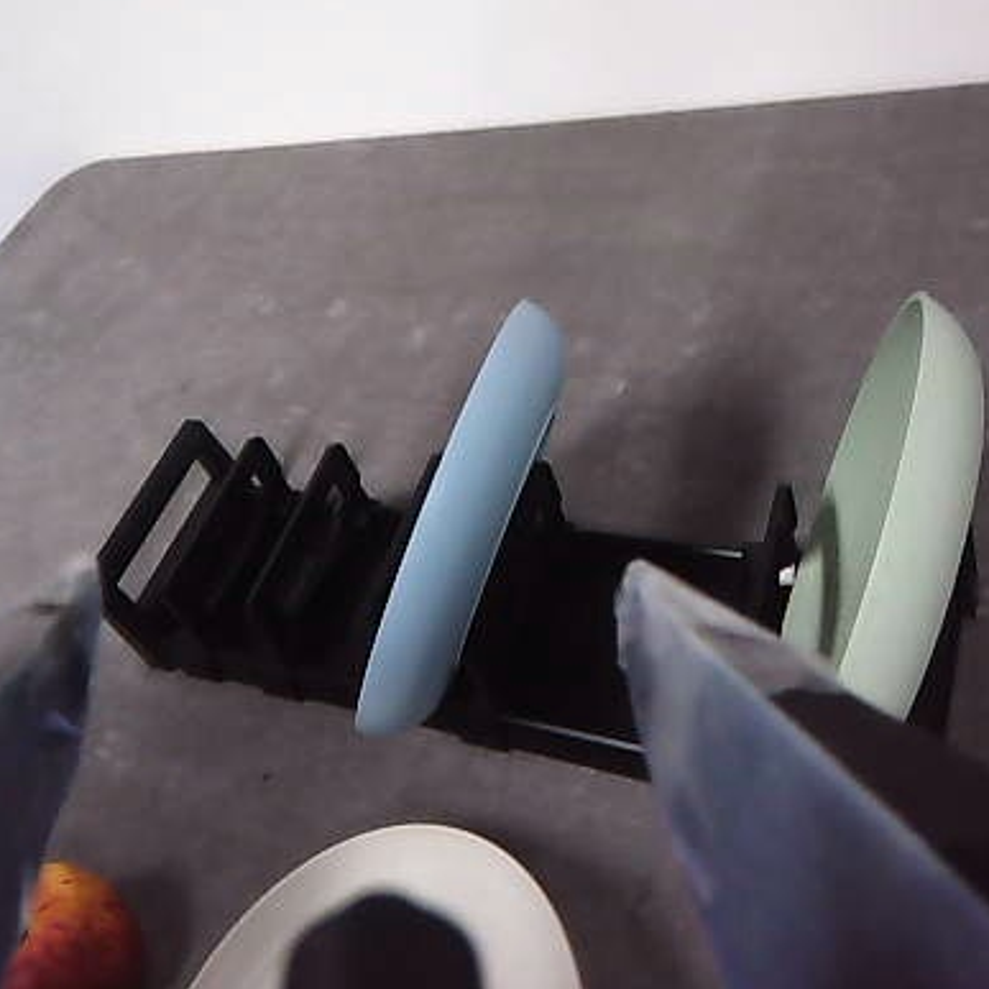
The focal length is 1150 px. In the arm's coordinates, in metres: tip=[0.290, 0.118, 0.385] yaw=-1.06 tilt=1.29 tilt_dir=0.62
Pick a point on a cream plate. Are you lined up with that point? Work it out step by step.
Cream plate: pixel (499, 882)
Going straight down, the gripper lands: below the image
Error right in the image ≈ -0.061 m
Error up in the image ≈ 0.145 m
Image right, in the arm's axes = (cos(yaw), sin(yaw)) = (cos(-1.06), sin(-1.06)) = (0.489, -0.872)
Image up, in the arm's axes = (-sin(yaw), cos(yaw)) = (0.872, 0.489)
Move = error right × image right + error up × image up = -0.061 × (0.489, -0.872) + 0.145 × (0.872, 0.489) = (0.097, 0.124) m
Goal = tip + move = (0.290, 0.118) + (0.097, 0.124) = (0.387, 0.242) m
Distance to move = √(0.097² + 0.124²) = 0.157 m
Lined up (within 0.02 m)? 0.157 ≥ 0.02, so no
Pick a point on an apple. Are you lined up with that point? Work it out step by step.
Apple: pixel (70, 934)
Going straight down, the gripper lands: below the image
Error right in the image ≈ -0.238 m
Error up in the image ≈ 0.142 m
Image right, in the arm's axes = (cos(yaw), sin(yaw)) = (cos(-1.06), sin(-1.06)) = (0.489, -0.872)
Image up, in the arm's axes = (-sin(yaw), cos(yaw)) = (0.872, 0.489)
Move = error right × image right + error up × image up = -0.238 × (0.489, -0.872) + 0.142 × (0.872, 0.489) = (0.007, 0.277) m
Goal = tip + move = (0.290, 0.118) + (0.007, 0.277) = (0.297, 0.395) m
Distance to move = √(0.007² + 0.277²) = 0.277 m
Lined up (within 0.02 m)? 0.277 ≥ 0.02, so no
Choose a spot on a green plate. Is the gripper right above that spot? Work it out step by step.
Green plate: pixel (895, 494)
Going straight down, the gripper lands: below the image
Error right in the image ≈ 0.100 m
Error up in the image ≈ 0.145 m
Image right, in the arm's axes = (cos(yaw), sin(yaw)) = (cos(-1.06), sin(-1.06)) = (0.489, -0.872)
Image up, in the arm's axes = (-sin(yaw), cos(yaw)) = (0.872, 0.489)
Move = error right × image right + error up × image up = 0.100 × (0.489, -0.872) + 0.145 × (0.872, 0.489) = (0.175, -0.016) m
Goal = tip + move = (0.290, 0.118) + (0.175, -0.016) = (0.465, 0.102) m
Distance to move = √(0.175² + (-0.016)²) = 0.176 m
Lined up (within 0.02 m)? 0.176 ≥ 0.02, so no
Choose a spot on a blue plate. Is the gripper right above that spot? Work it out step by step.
Blue plate: pixel (461, 507)
Going straight down, the gripper lands: below the image
Error right in the image ≈ -0.028 m
Error up in the image ≈ 0.197 m
Image right, in the arm's axes = (cos(yaw), sin(yaw)) = (cos(-1.06), sin(-1.06)) = (0.489, -0.872)
Image up, in the arm's axes = (-sin(yaw), cos(yaw)) = (0.872, 0.489)
Move = error right × image right + error up × image up = -0.028 × (0.489, -0.872) + 0.197 × (0.872, 0.489) = (0.158, 0.121) m
Goal = tip + move = (0.290, 0.118) + (0.158, 0.121) = (0.448, 0.239) m
Distance to move = √(0.158² + 0.121²) = 0.199 m
Lined up (within 0.02 m)? 0.199 ≥ 0.02, so no
